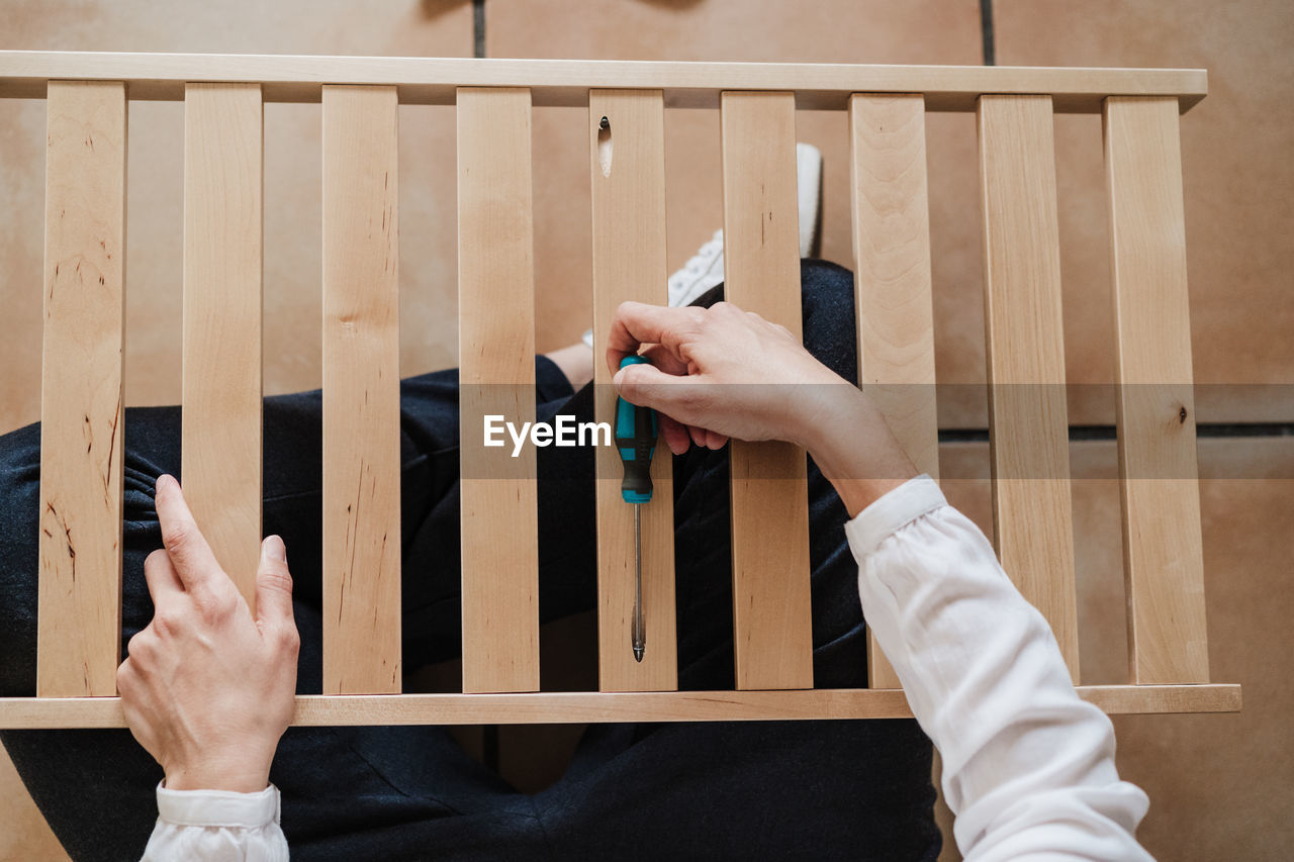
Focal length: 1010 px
depth reading for the screwdriver - 22.3 inches
the spot at <337, 431> ↔ the white sneaker near <713, 248> distance - 14.8 inches
the spot at <337, 431> distance to camera - 22.2 inches
camera depth of the white sneaker - 32.4 inches
the screwdriver near <637, 488> distance from the white shirt cuff near <218, 807> - 11.1 inches
the white shirt cuff near <218, 807> depth from viewpoint - 21.4 inches
